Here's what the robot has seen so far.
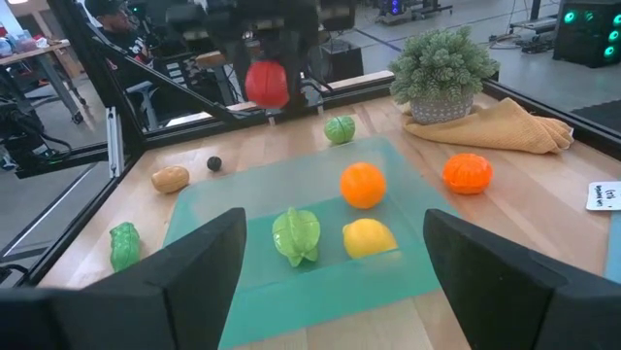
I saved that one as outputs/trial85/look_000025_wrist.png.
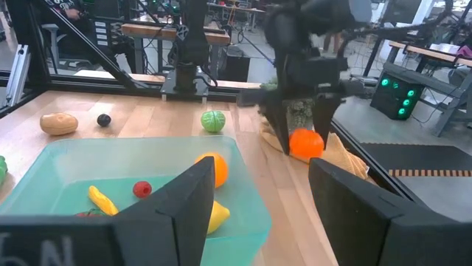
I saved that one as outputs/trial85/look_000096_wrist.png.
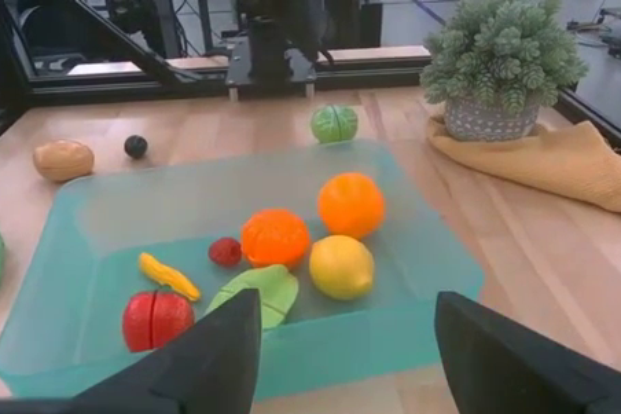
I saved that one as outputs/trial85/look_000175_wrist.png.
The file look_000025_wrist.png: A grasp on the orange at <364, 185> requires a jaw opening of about 51 mm.
